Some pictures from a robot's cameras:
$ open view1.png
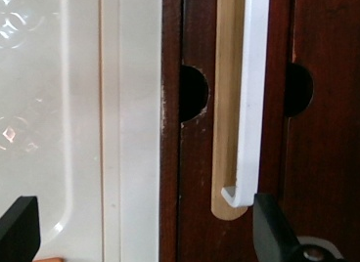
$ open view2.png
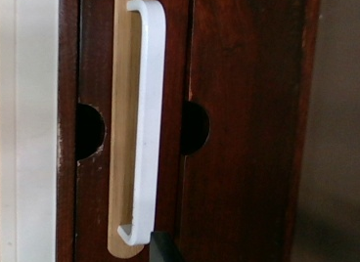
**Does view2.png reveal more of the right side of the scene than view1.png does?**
Yes

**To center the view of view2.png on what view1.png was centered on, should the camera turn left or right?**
Left

